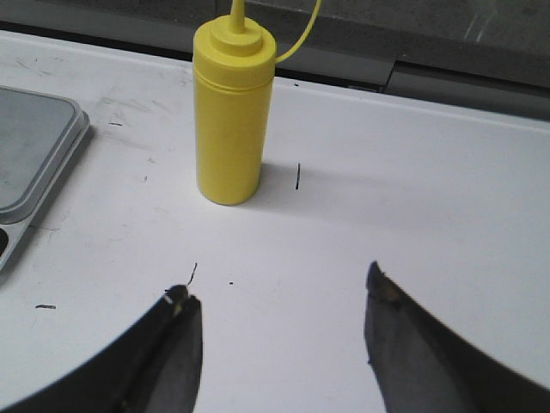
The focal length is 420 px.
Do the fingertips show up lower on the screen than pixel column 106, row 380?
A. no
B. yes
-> A.
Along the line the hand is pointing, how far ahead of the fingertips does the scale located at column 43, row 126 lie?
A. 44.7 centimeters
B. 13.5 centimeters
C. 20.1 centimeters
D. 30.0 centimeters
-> D.
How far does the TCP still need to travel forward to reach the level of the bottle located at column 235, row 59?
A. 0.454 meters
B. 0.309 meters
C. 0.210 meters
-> C.
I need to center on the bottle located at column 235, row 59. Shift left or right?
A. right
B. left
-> B.
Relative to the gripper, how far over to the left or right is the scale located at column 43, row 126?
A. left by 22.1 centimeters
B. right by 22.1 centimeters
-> A.
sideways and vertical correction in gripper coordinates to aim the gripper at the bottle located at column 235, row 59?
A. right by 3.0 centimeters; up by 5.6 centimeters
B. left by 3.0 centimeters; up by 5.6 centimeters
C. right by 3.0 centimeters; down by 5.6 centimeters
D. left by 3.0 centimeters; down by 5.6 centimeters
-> B.
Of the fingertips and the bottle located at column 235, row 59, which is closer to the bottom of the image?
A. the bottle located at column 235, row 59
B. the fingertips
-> B.
